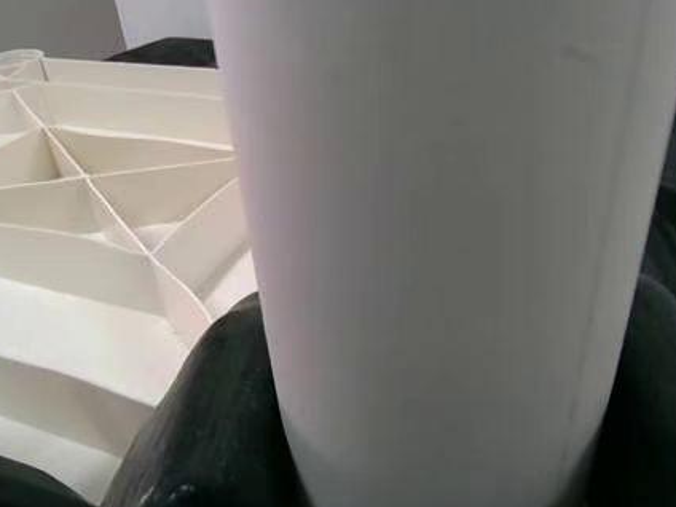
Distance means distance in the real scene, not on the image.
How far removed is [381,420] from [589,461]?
24mm

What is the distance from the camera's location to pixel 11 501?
0.611 feet

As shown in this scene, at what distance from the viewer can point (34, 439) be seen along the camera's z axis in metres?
0.247

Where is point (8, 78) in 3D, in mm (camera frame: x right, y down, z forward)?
(-252, -134, 503)

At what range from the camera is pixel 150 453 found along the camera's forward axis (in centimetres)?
6.0

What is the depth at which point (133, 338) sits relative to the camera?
0.281 meters

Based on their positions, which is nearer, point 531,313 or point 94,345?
point 531,313

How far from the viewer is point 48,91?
48.8 centimetres

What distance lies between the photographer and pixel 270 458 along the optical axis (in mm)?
62

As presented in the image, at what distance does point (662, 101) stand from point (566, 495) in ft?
0.127

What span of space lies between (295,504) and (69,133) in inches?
17.21

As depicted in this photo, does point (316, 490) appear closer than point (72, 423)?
Yes

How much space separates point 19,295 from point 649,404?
30.6cm

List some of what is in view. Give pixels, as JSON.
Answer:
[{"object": "leg", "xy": [448, 177]}]

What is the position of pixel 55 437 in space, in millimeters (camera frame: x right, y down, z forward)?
(-105, 69, 248)

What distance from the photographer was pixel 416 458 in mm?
57

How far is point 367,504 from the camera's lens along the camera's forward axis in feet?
0.200
